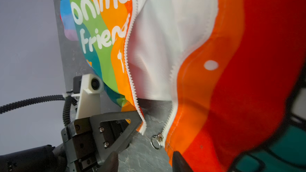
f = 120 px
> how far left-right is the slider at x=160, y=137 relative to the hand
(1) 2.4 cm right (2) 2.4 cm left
1
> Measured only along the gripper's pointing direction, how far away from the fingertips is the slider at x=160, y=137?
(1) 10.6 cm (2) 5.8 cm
2
